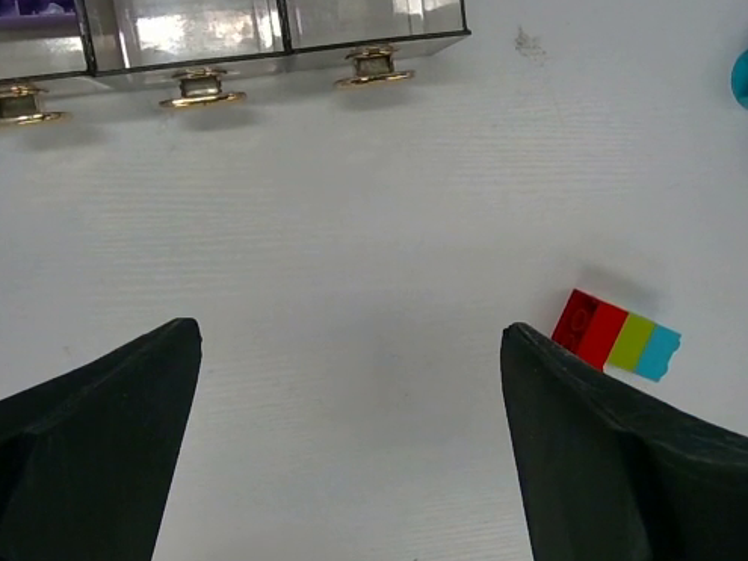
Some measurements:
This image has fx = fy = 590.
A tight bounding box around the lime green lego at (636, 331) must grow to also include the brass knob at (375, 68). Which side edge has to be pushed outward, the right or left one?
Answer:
left
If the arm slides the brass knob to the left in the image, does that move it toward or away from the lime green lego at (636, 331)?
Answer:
away from
